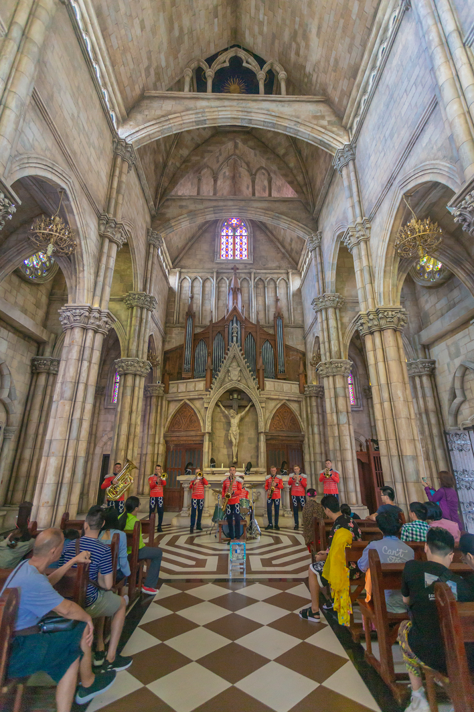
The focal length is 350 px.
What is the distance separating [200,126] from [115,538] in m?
13.3

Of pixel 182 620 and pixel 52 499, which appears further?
pixel 52 499

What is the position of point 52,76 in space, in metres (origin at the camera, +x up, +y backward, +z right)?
(5.72, -7.12, -3.78)

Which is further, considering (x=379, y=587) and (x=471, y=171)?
(x=471, y=171)

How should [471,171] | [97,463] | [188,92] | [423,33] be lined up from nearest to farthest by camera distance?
[471,171] → [423,33] → [188,92] → [97,463]

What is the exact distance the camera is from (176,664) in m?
3.01

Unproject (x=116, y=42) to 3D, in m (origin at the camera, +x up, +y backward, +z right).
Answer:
(8.68, -9.66, -3.35)

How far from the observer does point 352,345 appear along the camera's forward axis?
18469mm

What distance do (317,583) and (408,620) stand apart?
1.45 meters

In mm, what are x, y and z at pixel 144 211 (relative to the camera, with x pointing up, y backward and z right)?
(5953, -14297, -3804)

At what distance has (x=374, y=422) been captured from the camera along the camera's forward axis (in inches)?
689

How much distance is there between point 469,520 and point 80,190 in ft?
45.7

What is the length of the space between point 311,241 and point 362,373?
24.9ft

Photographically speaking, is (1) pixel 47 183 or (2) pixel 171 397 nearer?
(1) pixel 47 183

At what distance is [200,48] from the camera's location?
13156mm

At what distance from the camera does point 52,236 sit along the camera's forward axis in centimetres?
681

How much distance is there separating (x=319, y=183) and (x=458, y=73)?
9.82 m

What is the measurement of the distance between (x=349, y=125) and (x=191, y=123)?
5337 mm

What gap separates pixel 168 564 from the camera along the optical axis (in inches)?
246

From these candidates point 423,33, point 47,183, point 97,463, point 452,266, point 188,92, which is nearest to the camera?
point 423,33

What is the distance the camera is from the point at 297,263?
20984 millimetres

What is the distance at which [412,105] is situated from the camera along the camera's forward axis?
7398 mm

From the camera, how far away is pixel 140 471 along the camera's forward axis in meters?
14.7
